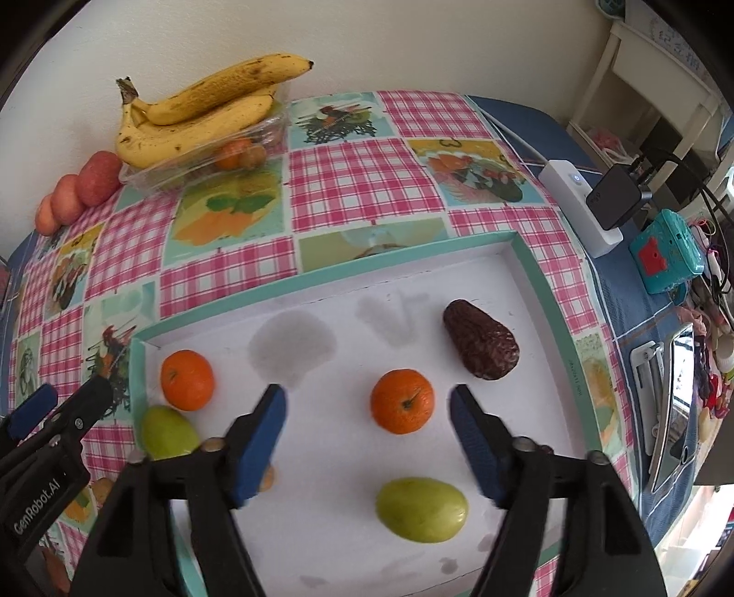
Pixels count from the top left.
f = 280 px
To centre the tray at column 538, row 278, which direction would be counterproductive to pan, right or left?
Left
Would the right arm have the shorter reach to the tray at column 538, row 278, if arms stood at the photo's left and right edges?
Yes
